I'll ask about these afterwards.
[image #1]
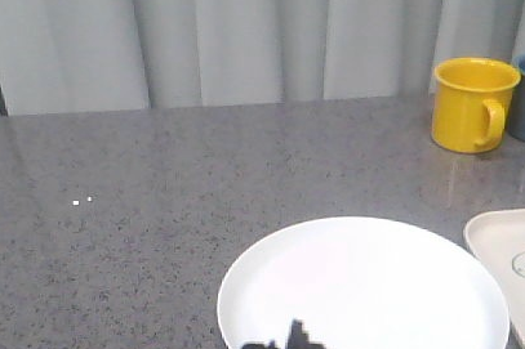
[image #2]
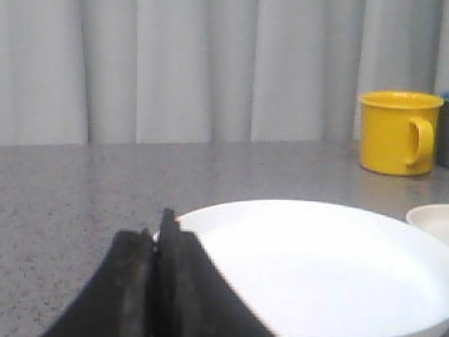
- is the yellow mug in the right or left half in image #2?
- right
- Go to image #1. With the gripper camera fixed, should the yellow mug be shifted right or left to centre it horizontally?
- left
